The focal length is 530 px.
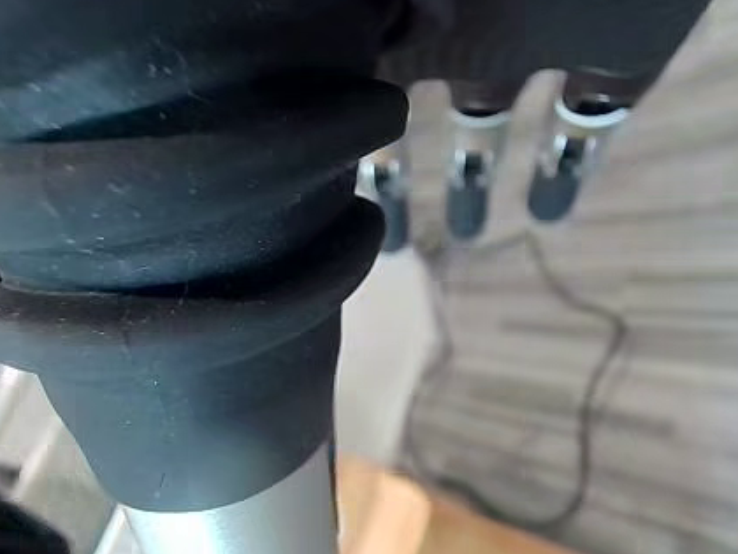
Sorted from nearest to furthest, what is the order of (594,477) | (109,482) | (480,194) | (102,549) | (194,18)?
(194,18) → (109,482) → (480,194) → (102,549) → (594,477)

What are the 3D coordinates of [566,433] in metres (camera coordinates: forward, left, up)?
(0.711, -0.269, -0.213)

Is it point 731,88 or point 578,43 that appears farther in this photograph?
point 731,88

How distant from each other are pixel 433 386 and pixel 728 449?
0.451 meters

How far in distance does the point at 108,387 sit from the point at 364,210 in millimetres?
38

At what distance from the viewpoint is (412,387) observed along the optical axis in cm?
101.3

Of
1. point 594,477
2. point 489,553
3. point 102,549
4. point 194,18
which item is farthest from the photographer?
point 594,477

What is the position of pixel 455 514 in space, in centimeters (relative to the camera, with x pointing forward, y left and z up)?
(36.4, -6.0, -16.3)

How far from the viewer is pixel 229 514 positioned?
7.3 cm

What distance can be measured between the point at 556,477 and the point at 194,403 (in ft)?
2.416

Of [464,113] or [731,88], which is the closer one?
[464,113]

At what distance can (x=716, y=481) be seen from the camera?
564 millimetres

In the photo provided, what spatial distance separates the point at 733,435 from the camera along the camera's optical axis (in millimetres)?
568

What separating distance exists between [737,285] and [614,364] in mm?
176

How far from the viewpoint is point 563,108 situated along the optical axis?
0.399 ft

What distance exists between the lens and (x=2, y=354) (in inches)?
2.47

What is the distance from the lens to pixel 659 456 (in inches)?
24.28

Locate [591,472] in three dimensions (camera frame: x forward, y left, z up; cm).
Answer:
(66.8, -28.4, -25.0)

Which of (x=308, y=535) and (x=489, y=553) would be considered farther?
(x=489, y=553)

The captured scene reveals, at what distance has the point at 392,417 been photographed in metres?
1.006

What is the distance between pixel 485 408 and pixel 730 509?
1.122 feet

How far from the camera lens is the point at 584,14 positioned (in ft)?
0.239

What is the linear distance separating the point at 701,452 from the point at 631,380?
115mm
